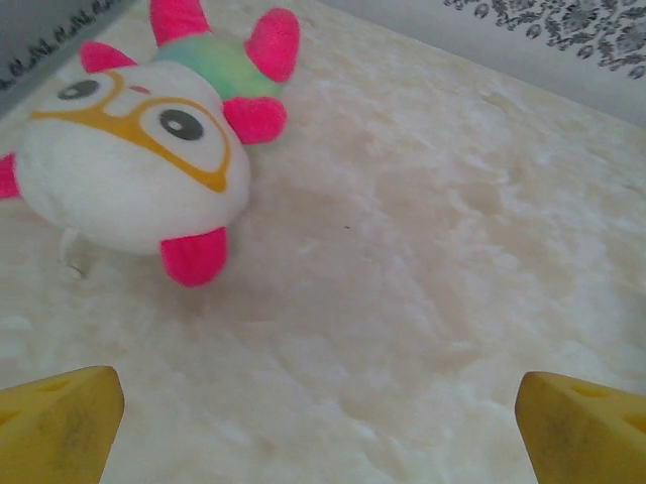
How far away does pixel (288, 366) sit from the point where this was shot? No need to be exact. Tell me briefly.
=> Roughly 9 inches.
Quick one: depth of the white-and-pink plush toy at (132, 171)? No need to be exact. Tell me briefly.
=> The white-and-pink plush toy at (132, 171) sits about 7 inches away.
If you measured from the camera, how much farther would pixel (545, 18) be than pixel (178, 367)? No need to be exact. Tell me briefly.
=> 7 inches, approximately.
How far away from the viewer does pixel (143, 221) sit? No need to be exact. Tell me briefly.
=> About 8 inches from the camera.
